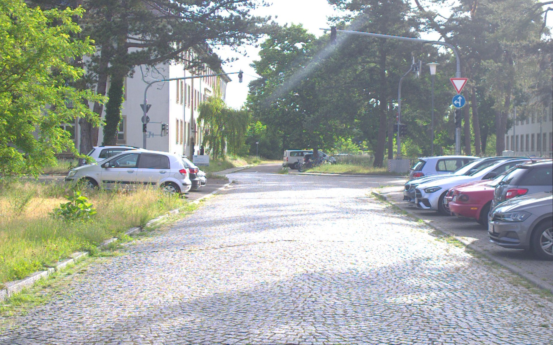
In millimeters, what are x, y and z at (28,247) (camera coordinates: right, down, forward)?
(-3303, 1053, 13225)

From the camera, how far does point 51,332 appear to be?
8463 mm

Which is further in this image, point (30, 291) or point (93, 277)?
point (93, 277)

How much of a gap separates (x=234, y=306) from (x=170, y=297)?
3.36 feet

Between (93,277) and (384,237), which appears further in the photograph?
(384,237)

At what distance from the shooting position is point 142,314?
922cm

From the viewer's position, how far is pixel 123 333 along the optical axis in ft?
27.4

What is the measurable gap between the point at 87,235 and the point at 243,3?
38524 mm

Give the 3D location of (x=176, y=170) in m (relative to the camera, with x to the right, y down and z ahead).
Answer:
(-2.93, 0.04, 29.62)

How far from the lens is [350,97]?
71.6 m

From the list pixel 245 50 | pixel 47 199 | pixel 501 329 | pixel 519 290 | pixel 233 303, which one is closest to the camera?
pixel 501 329

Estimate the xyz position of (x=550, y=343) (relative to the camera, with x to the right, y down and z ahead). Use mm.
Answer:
(2359, 1481, 8433)

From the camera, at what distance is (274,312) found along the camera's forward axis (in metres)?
9.37

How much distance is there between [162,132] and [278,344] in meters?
71.7

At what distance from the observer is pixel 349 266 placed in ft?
43.6

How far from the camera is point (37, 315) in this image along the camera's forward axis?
9.57m

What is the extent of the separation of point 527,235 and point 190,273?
5.35 meters

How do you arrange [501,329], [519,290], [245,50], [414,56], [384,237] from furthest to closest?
[414,56] > [245,50] > [384,237] > [519,290] > [501,329]

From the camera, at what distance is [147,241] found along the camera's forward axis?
17.3m

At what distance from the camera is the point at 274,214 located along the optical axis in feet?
77.6

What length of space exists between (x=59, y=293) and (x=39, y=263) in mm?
1258

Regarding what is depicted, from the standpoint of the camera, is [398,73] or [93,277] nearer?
[93,277]

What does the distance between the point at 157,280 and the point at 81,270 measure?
5.55 ft
